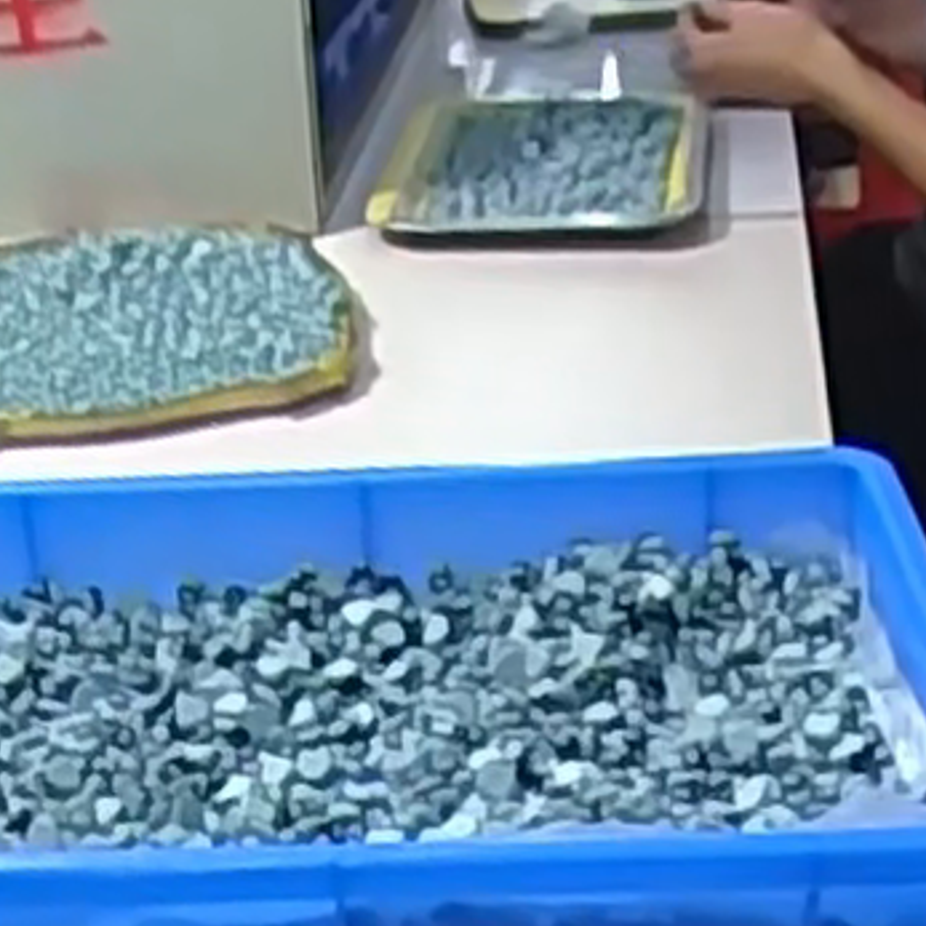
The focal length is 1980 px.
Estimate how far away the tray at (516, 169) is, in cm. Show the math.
Opposite edges: (382, 171), (709, 165)
True span ≈ 19.7 cm
Apparent span = √((709 − 382)² + (171 − 165)²) = 327 px
Depth = focal length × true span / apparent span = 1980 × 19.7 / 327 = 119.3 cm
